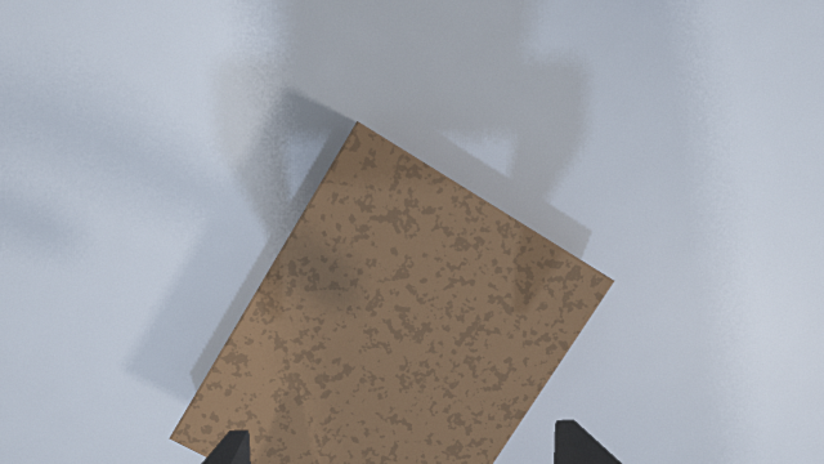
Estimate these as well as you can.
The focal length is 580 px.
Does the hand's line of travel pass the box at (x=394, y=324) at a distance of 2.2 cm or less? Yes.
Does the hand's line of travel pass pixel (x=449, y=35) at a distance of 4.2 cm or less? No.
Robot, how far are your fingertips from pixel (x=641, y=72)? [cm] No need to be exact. 15 cm.
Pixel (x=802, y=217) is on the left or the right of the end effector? Right.
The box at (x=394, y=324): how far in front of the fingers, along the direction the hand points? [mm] 55 mm.
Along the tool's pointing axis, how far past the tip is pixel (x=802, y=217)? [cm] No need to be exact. 9 cm.
